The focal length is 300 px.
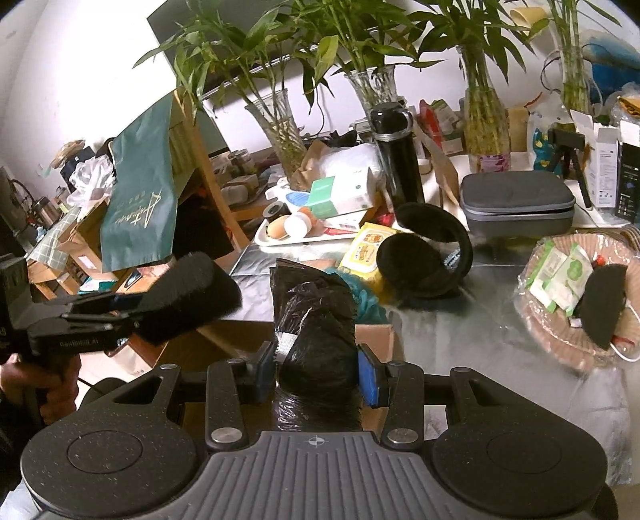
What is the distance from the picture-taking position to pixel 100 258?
911mm

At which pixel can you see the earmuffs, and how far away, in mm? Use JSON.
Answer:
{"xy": [425, 256], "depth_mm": 470}

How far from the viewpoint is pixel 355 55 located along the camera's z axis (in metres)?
0.443

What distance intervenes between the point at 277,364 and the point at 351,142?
92.7 cm

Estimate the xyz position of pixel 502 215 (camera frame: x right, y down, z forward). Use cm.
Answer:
(28.9, -9.7, 39.5)

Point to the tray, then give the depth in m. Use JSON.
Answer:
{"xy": [266, 241], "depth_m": 0.695}

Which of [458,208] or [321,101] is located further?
[321,101]

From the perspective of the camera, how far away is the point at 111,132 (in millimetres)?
1359

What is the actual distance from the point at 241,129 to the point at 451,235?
3.839 feet

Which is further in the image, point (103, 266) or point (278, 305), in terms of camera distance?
point (103, 266)

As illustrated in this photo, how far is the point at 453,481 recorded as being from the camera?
4.1cm

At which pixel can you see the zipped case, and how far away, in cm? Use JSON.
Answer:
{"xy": [515, 202], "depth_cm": 38.5}

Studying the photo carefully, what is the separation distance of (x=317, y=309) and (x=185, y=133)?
888mm

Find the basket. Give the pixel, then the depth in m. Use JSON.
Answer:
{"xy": [559, 332], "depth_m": 0.294}

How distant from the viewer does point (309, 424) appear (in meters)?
0.104

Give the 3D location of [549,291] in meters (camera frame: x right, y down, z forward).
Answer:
(0.318, 0.019, 0.318)

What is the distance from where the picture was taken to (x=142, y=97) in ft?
3.767

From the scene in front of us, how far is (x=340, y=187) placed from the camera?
581 mm

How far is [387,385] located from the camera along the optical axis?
0.086 metres

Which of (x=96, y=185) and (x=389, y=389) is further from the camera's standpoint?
(x=96, y=185)
